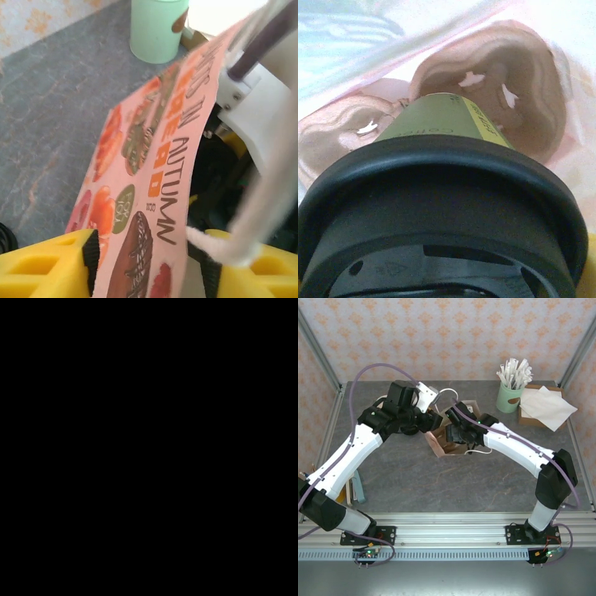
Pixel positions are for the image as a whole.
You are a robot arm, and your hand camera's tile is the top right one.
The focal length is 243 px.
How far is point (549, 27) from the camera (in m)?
0.267
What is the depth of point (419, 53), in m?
0.273
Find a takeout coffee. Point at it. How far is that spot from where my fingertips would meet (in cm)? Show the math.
Where the fingertips would meet: at (445, 238), depth ≈ 9.3 cm
Takeout coffee: at (440, 185), depth ≈ 5.4 cm
Forward = object depth - fingertip depth = 5.4 - 9.3 = -3.9 cm
Right of the fingertips ≈ -0.1 cm
Down from the fingertips ≈ -2.7 cm
Total distance = sqrt(forward^2 + right^2 + down^2) = sqrt((-3.9)^2 + (-0.1)^2 + (-2.7)^2) = 4.7 cm
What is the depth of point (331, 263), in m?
0.053
